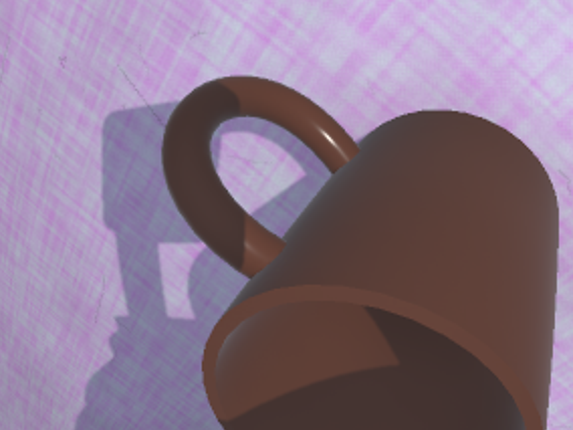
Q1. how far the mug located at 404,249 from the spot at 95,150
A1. 15.4 centimetres

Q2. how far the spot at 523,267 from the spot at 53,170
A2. 19.2 centimetres

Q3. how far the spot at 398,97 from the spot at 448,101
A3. 1.4 centimetres

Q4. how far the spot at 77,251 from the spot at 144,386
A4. 8.2 centimetres

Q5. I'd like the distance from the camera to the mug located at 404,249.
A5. 9.3 centimetres

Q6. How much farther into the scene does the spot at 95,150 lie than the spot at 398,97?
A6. 5.7 centimetres

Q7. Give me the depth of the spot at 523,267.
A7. 10.2 centimetres

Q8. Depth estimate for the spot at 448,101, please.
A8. 14.9 centimetres

